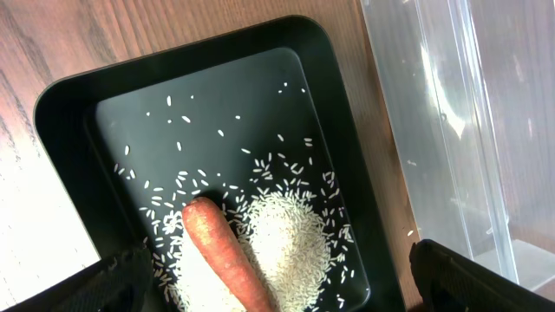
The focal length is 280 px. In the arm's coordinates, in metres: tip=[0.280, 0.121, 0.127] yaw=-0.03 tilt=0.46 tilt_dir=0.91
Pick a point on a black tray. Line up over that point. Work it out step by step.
Black tray: pixel (222, 74)
Spot straight below the gripper: (230, 183)
Offset right in the image ≈ -0.007 m
Offset up in the image ≈ 0.084 m
Image right, in the arm's axes = (cos(yaw), sin(yaw)) = (cos(-0.03), sin(-0.03)) = (1.000, -0.030)
Image up, in the arm's axes = (-sin(yaw), cos(yaw)) = (0.030, 1.000)
Move = offset right × image right + offset up × image up = -0.007 × (1.000, -0.030) + 0.084 × (0.030, 1.000) = (-0.004, 0.084) m
Target = tip + move = (0.280, 0.121) + (-0.004, 0.084) = (0.276, 0.205) m
Distance to move = √((-0.004)² + 0.084²) = 0.084 m
Lined up already (within 0.02 m)? 0.084 ≥ 0.02, so no
